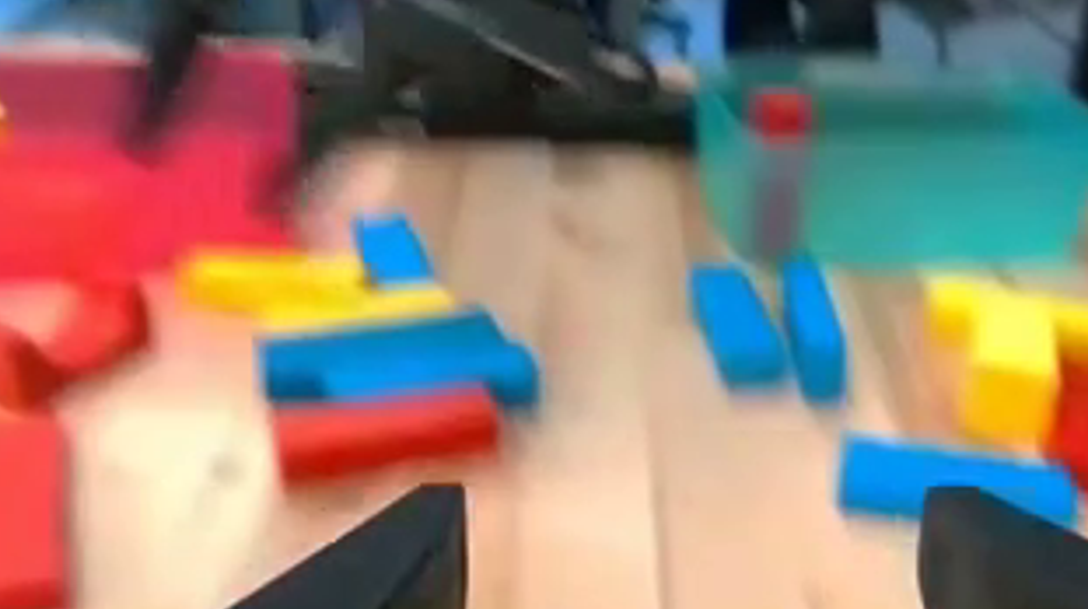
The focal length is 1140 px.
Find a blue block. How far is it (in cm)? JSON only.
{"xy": [886, 470], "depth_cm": 37.1}
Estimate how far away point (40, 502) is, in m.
0.339
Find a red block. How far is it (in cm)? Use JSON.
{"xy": [8, 575], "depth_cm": 31.1}
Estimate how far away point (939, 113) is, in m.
0.598
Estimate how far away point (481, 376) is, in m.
0.411
